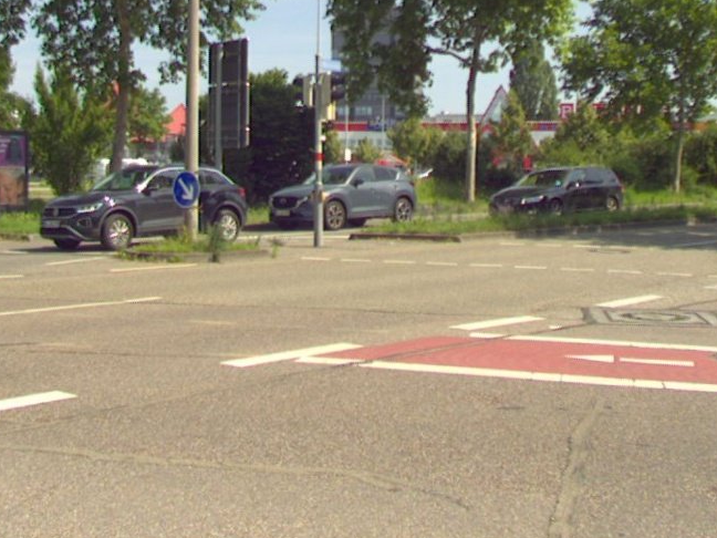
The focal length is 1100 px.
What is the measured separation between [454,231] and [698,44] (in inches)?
1195

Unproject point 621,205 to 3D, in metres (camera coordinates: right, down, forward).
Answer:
(7.37, -1.80, 31.81)

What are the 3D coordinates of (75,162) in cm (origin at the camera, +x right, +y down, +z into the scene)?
(-936, -340, 3579)

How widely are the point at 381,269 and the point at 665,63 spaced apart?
3380 centimetres

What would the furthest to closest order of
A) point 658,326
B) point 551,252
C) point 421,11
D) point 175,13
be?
point 421,11 → point 175,13 → point 551,252 → point 658,326

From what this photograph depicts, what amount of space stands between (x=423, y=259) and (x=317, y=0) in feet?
78.6

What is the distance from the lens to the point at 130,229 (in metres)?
19.6

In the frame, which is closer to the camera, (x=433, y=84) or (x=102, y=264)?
(x=102, y=264)

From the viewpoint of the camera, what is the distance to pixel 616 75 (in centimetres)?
5046

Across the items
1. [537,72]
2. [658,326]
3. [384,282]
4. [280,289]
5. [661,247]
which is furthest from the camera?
[537,72]

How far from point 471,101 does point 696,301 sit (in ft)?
84.1

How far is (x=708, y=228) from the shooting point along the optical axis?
92.5 ft

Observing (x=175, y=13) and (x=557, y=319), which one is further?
(x=175, y=13)

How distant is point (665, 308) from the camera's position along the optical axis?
41.6 feet

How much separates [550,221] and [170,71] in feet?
42.0

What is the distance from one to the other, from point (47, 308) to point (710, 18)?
3957cm

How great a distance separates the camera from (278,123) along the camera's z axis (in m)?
40.4

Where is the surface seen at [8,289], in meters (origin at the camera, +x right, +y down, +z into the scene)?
(-4.38, 0.26, 13.63)

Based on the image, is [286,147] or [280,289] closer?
[280,289]

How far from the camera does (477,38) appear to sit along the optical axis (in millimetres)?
37895

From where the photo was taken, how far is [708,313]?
12.2 metres

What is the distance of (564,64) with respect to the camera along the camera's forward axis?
4110cm

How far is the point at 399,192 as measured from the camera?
2945 cm
